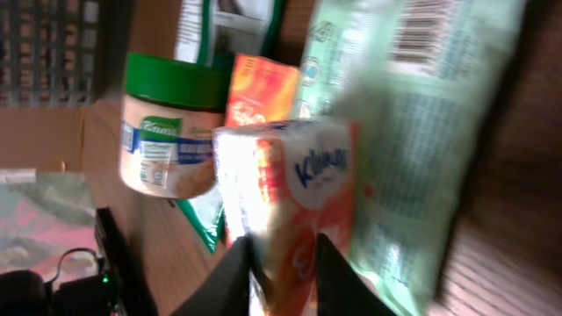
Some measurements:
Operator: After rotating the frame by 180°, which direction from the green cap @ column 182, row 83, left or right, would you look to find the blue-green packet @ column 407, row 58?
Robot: left
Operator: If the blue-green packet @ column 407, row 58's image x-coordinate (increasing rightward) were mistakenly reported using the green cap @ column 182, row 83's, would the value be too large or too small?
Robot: too small
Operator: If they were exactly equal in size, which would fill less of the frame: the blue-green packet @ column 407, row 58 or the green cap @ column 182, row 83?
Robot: the green cap
